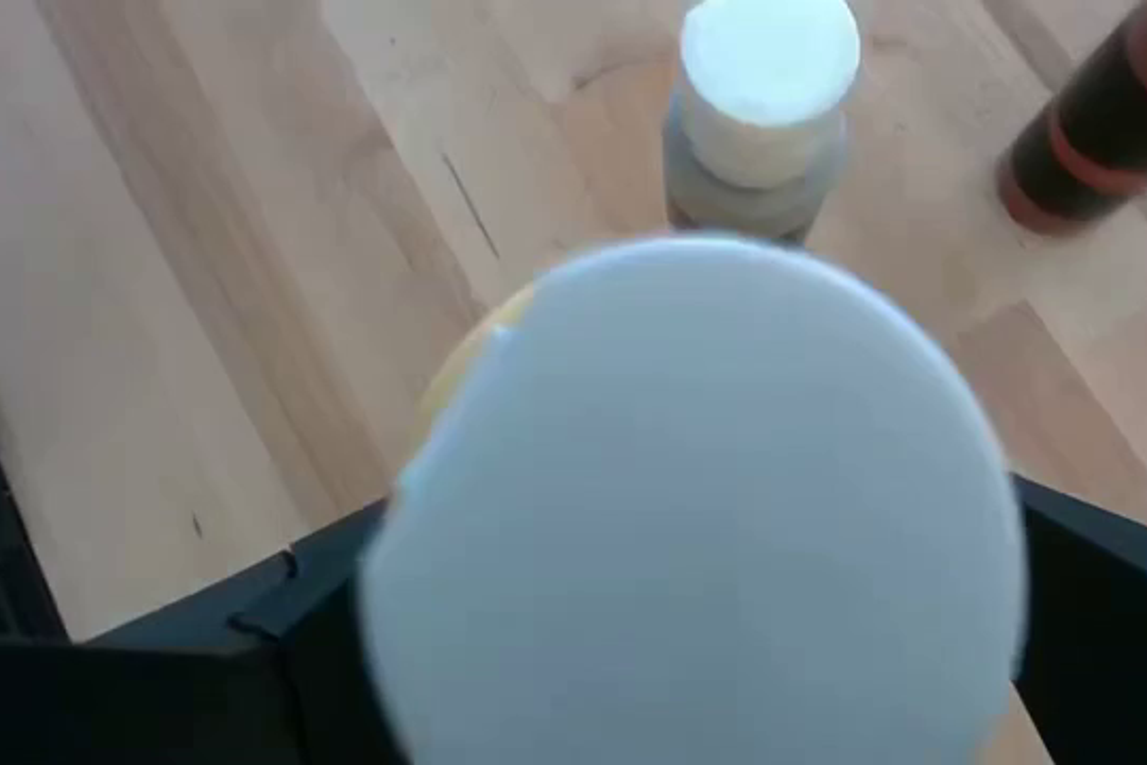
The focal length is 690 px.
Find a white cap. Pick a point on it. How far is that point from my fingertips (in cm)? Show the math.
Where the fingertips would meet: at (732, 493), depth ~ 10.9 cm
White cap: at (769, 52), depth ~ 10.0 cm
Forward = object depth - fingertip depth = 10.0 - 10.9 = -0.9 cm
Right of the fingertips ~ 0.5 cm
Down from the fingertips ~ -6.5 cm
Total distance = sqrt(forward**2 + right**2 + down**2) = sqrt((-0.9)**2 + 0.5**2 + (-6.5)**2) = 6.6 cm
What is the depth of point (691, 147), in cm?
11.4
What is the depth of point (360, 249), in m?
0.20
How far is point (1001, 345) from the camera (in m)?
0.19
